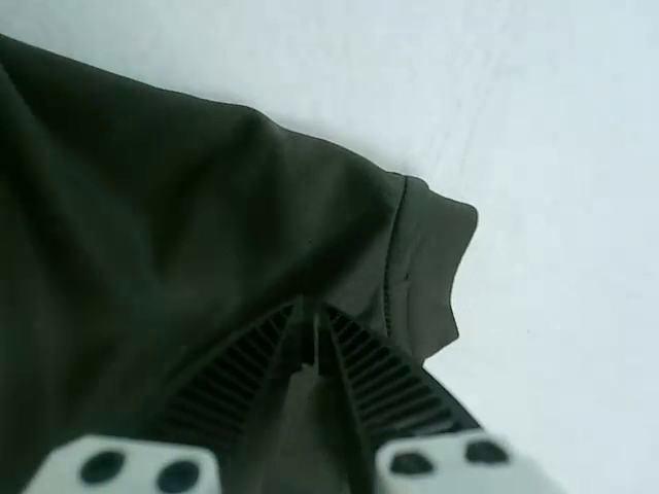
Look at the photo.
**Question:** Distance of point (484, 421) from camera < 10 inches?
**Answer:** Yep.

**Question:** How far back from the lens is point (101, 297)?
**Answer:** 5.7 inches.

**Question:** Estimate, in the real 3D scene, the distance from point (101, 297) to point (484, 421).
**Answer:** 5.8 inches.

**Question:** Compared with point (480, 315), is point (204, 114) closer to the camera?
**Answer:** Yep.

**Question:** quick check: point (332, 245) or point (470, 284) closer to cam?
**Answer:** Point (332, 245).

